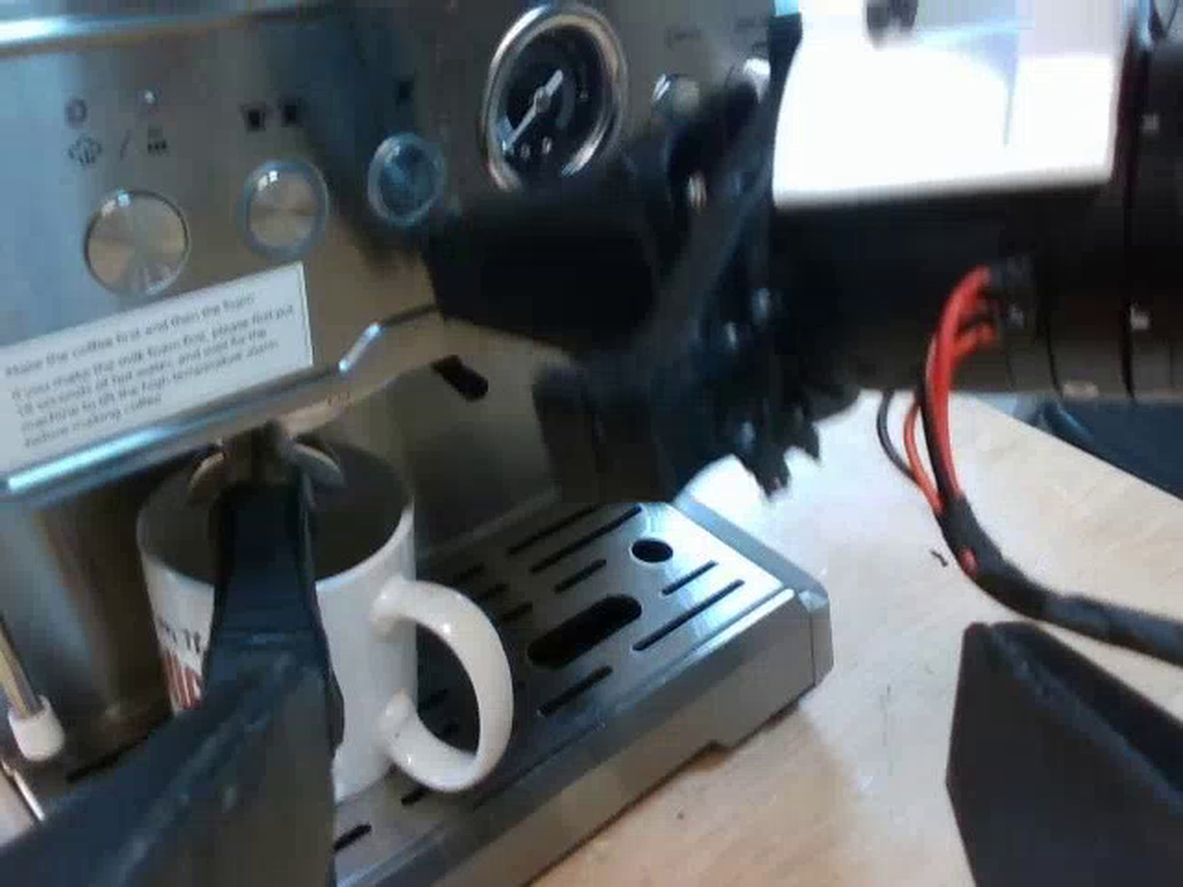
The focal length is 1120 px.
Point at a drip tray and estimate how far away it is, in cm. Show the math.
Location: (658, 632)
Endpoints: (461, 555), (626, 805)
Span in pixels = sqrt((626 - 461)^2 + (805 - 555)^2) = 300 px
True span ≈ 12.7 cm
Depth = focal length * true span / span in pixels = 1120 * 12.7 / 300 = 47.4 cm
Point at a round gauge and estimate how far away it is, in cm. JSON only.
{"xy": [551, 115], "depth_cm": 27.1}
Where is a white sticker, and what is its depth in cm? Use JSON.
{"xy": [87, 383], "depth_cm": 21.6}
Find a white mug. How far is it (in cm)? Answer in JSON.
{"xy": [372, 595], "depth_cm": 33.5}
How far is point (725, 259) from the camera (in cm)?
16.9
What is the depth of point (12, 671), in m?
0.33
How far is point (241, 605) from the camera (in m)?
0.24
